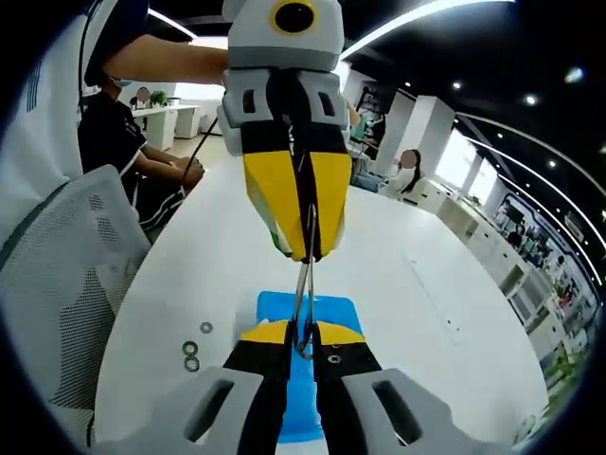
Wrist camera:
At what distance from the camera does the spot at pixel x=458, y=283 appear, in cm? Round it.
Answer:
Maybe 47 cm.
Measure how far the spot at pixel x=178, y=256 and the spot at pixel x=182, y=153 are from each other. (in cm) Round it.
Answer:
Close to 327 cm.
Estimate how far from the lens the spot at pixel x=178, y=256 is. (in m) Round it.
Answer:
It's roughly 0.28 m from the lens.
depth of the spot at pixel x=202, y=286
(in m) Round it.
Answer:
0.25 m.
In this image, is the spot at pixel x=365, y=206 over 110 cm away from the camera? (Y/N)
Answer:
N
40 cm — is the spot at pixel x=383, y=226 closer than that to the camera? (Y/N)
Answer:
N
